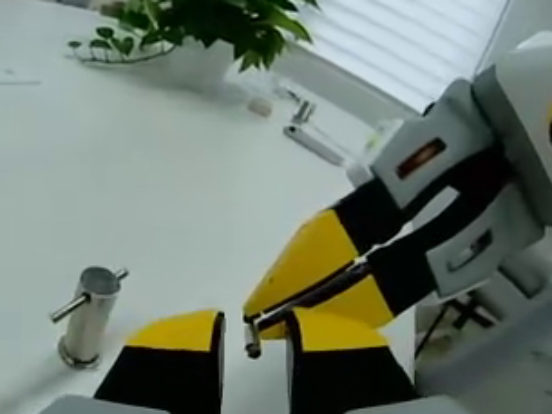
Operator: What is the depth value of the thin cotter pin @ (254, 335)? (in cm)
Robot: 13.3
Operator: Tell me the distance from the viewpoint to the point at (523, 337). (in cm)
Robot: 26.2
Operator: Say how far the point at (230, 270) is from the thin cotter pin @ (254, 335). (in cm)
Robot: 20.4
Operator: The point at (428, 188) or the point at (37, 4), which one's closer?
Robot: point at (428, 188)
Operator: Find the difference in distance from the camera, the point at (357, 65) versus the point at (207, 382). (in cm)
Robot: 216.0
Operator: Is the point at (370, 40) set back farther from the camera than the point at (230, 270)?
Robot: yes
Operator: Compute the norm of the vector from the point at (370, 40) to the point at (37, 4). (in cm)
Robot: 192.5
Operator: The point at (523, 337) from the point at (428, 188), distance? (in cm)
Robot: 22.6
